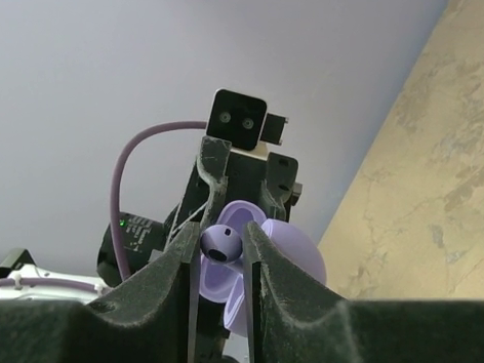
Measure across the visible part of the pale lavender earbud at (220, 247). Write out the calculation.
Real size ≈ 1.5 cm
Edge pixels: (220, 225), (220, 264)
Size in pixels = 264 - 225 = 39 px
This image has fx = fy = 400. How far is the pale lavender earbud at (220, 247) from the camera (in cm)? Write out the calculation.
Distance from the camera = focal length * real size / size in pixels = 400 * 1.5 / 39 = 15.4 cm
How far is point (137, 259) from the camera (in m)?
0.312
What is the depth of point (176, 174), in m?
0.725
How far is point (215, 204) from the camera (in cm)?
17.4
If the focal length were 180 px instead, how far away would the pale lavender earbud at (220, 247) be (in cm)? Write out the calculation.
Distance from the camera = focal length * real size / size in pixels = 180 * 1.5 / 39 = 6.9 cm
